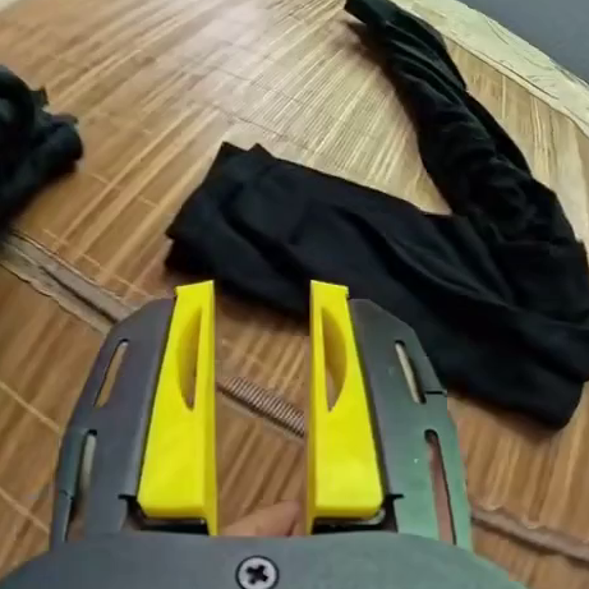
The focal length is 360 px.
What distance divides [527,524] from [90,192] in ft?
1.407

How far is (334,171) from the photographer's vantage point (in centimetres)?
29.4

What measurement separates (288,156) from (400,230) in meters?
0.112

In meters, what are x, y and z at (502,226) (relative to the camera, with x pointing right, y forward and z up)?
(0.196, 0.302, 0.064)

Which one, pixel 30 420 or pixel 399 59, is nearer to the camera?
pixel 30 420

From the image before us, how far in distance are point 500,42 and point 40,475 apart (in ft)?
3.073

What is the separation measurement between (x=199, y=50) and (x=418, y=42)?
28.6 centimetres

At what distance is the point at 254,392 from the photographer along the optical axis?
0.211 metres

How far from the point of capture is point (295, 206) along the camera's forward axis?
26.0 cm

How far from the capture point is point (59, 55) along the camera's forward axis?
0.299 m

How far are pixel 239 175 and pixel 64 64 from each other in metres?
0.268

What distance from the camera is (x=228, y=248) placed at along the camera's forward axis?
23.5 centimetres

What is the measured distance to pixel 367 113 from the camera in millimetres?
339

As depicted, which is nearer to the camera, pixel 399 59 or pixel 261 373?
pixel 261 373

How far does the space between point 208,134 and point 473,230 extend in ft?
0.803

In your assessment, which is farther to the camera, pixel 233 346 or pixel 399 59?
pixel 399 59

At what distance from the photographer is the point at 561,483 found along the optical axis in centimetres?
22.6

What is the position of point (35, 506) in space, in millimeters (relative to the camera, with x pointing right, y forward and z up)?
(-154, 155, -128)

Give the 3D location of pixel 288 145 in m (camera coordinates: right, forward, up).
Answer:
(-0.004, 0.297, 0.131)

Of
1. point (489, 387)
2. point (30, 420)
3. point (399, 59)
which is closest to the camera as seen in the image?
point (30, 420)

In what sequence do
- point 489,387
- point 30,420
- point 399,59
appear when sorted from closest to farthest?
point 30,420 → point 489,387 → point 399,59

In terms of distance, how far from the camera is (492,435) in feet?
0.759

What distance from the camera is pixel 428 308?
0.254m
